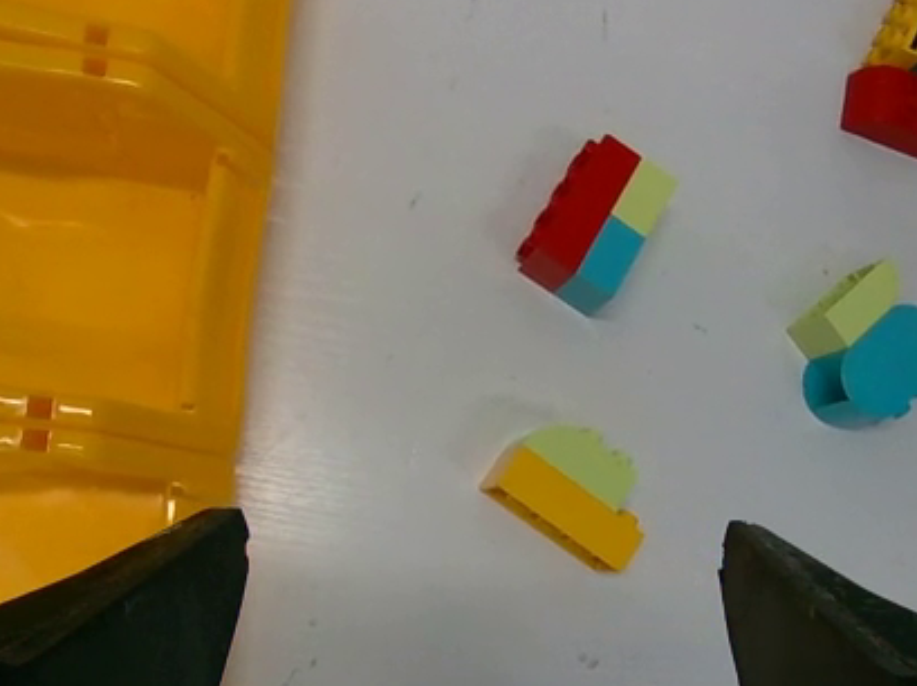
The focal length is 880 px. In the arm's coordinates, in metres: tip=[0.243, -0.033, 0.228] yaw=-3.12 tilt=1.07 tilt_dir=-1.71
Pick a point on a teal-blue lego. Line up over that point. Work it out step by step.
Teal-blue lego: at (615, 249)
Going straight down, the gripper lands at: (347, 565)
Gap right in the picture ≈ 0.103 m
Gap up in the picture ≈ 0.133 m
Picture right, in the arm's axes = (cos(yaw), sin(yaw)) = (cos(-3.12), sin(-3.12)) = (-1.000, -0.022)
Picture up, in the arm's axes = (-sin(yaw), cos(yaw)) = (0.022, -1.000)
Move = gap right · picture right + gap up · picture up = 0.103 · (-1.000, -0.022) + 0.133 · (0.022, -1.000) = (-0.100, -0.135) m
Target = tip + move = (0.243, -0.033) + (-0.100, -0.135) = (0.143, -0.168) m
Length of the move = √((-0.100)² + (-0.135)²) = 0.168 m
Lined up already (within 0.02 m)? 0.168 ≥ 0.02, so no
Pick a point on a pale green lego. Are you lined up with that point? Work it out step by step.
Pale green lego: at (575, 451)
Going straight down, the gripper lands at: (347, 565)
Gap right in the picture ≈ 0.086 m
Gap up in the picture ≈ 0.046 m
Picture right, in the arm's axes = (cos(yaw), sin(yaw)) = (cos(-3.12), sin(-3.12)) = (-1.000, -0.022)
Picture up, in the arm's axes = (-sin(yaw), cos(yaw)) = (0.022, -1.000)
Move = gap right · picture right + gap up · picture up = 0.086 · (-1.000, -0.022) + 0.046 · (0.022, -1.000) = (-0.085, -0.048) m
Target = tip + move = (0.243, -0.033) + (-0.085, -0.048) = (0.158, -0.081) m
Length of the move = √((-0.085)² + (-0.048)²) = 0.098 m
Lined up (within 0.02 m)? 0.098 ≥ 0.02, so no
